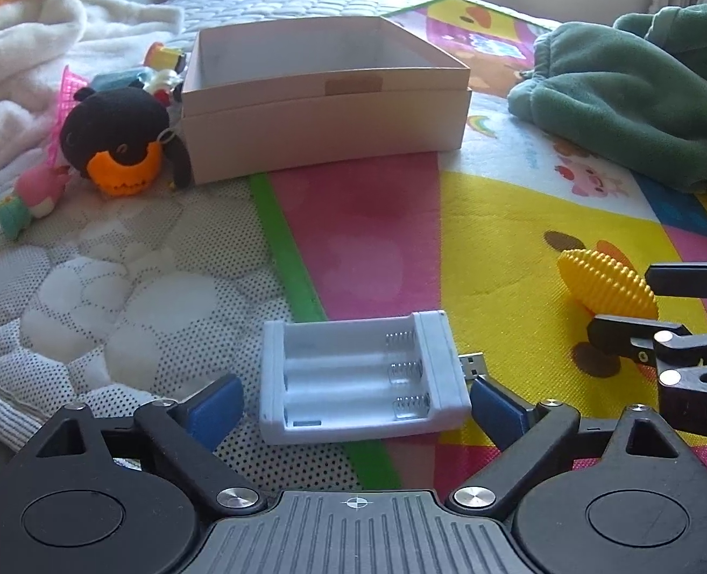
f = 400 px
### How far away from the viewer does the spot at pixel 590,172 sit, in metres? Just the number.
0.300

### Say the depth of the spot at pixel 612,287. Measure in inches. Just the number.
6.8

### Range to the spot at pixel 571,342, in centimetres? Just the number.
18.1

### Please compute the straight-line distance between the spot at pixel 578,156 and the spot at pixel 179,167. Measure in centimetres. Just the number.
34.0

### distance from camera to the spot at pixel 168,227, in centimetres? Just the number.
23.2

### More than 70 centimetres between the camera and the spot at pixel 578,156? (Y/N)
N

